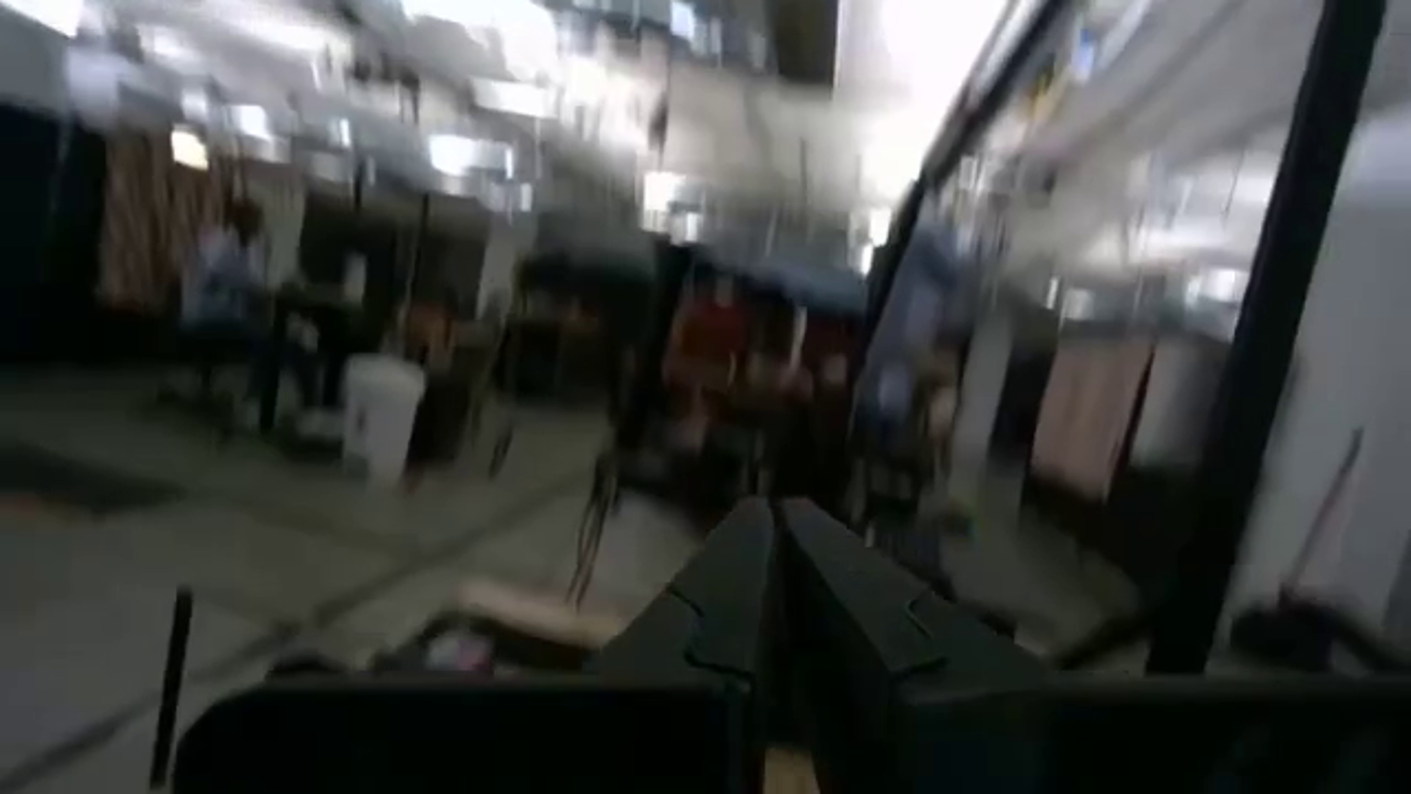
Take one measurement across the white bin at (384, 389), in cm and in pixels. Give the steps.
Actual span ≈ 38.1 cm
Edge pixels: (344, 418), (413, 421)
Span in pixels = sqrt((413 - 344)^2 + (421 - 418)^2) = 69 px
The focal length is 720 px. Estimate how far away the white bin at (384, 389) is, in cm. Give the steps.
Distance from the camera = focal length * actual span / span in pixels = 720 * 38.1 / 69 = 397.6 cm
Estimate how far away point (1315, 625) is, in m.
3.414
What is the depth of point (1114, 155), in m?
3.681
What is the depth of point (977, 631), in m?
0.066
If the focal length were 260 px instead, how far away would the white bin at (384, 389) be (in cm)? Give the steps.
Distance from the camera = focal length * actual span / span in pixels = 260 * 38.1 / 69 = 143.6 cm
